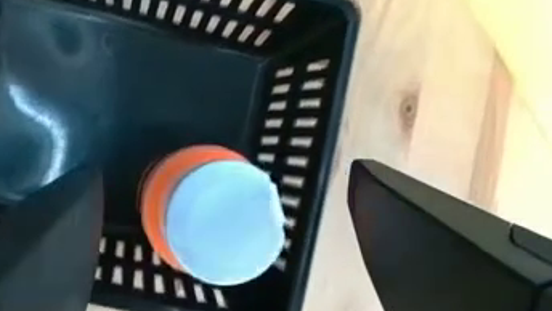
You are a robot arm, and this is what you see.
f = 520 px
Q1. How far off is the spot at pixel <238, 164> from the orange paint bottle at <214, 217>?
A1. Around 0.012 m

Q2. Say whether the spot at pixel <135, 236> sits closer to the lens than the orange paint bottle at <214, 217> does. Reply YES or NO.
A2. NO

Q3. Judging from the image, how far is the spot at pixel <549, 48> from the spot at pixel <122, 24>?
A3. Around 0.172 m

Q4. Say whether the spot at pixel <122, 24> sits closer to the lens than the spot at pixel <238, 164> does. Reply YES or NO.
A4. NO

Q5. Which of the spot at pixel <549, 48> and the spot at pixel <219, 185> is the camera farther from?
A5. The spot at pixel <549, 48>

Q6. The spot at pixel <273, 137> and the spot at pixel <31, 212>: which is further from the camera?
A6. The spot at pixel <273, 137>

Q7. Can you estimate how far the spot at pixel <135, 236> is from the spot at pixel <31, 212>?
A7. Around 0.126 m

